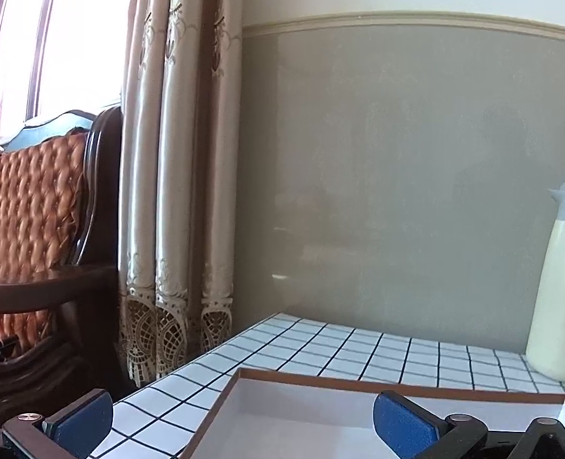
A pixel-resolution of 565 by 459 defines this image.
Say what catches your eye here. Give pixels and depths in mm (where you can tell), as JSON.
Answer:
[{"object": "checked tabletop", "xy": [298, 345], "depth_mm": 540}, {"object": "shallow box", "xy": [405, 386]}]

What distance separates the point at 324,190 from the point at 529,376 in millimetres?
448

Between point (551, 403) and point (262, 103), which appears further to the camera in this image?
point (262, 103)

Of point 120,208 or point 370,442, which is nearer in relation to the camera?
point 370,442

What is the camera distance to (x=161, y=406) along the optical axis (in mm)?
334

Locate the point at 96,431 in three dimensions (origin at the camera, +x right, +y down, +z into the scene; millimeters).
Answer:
(-59, 62, 104)

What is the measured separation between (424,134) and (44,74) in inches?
50.82

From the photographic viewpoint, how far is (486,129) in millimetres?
589

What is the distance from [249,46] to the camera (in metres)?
0.747

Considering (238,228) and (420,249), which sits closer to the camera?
(420,249)

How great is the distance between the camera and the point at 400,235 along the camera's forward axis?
0.645 metres

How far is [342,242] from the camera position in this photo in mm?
682

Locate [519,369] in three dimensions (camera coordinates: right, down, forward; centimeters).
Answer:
(34.6, 18.2, 47.2)

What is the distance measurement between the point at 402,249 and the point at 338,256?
0.112m

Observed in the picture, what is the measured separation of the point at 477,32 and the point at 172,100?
0.545m

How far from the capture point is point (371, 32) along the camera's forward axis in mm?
658

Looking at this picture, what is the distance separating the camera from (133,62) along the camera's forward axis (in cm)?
67.6

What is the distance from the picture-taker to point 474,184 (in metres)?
0.599
